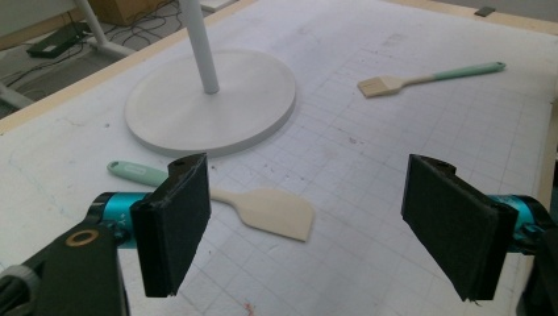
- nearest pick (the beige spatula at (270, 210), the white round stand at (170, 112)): The beige spatula
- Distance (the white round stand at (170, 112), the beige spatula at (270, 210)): 17 cm
